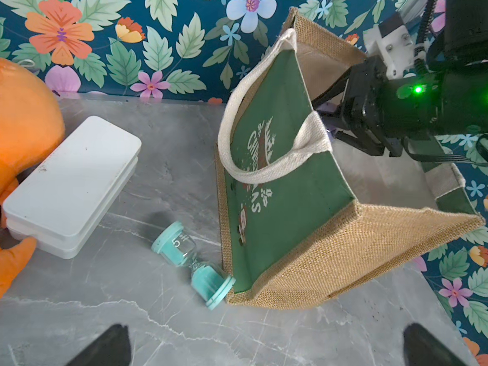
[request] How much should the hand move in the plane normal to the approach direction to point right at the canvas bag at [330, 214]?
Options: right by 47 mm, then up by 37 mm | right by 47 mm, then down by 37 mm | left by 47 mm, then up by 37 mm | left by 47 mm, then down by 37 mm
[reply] right by 47 mm, then down by 37 mm
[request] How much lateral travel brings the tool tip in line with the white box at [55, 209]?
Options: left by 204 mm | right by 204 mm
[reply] left by 204 mm
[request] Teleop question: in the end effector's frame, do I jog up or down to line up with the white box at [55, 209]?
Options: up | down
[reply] down
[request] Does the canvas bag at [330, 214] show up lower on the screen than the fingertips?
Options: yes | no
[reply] no
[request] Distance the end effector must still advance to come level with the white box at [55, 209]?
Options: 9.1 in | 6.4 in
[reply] 6.4 in
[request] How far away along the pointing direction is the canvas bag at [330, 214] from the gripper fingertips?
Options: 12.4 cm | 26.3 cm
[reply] 12.4 cm
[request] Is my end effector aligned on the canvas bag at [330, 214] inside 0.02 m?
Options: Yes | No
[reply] No
